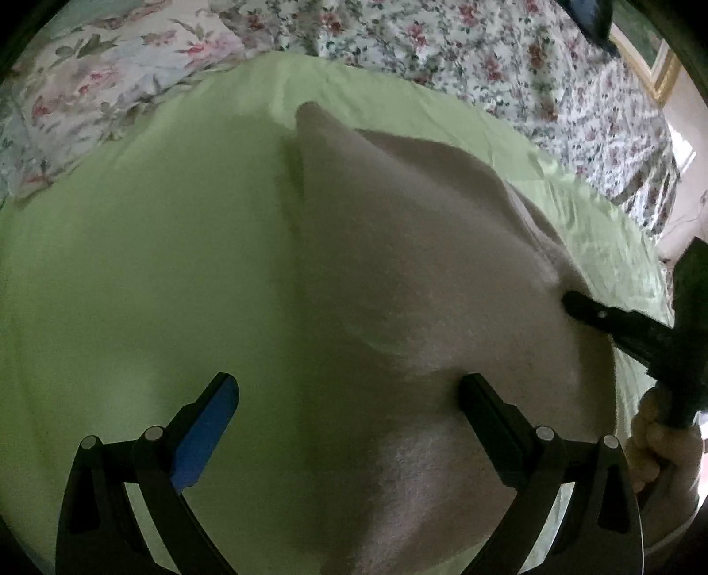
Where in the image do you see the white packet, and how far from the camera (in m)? Can't see any white packet.
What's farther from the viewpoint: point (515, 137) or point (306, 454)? point (515, 137)
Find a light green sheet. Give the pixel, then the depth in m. (132, 266), 0.146 m
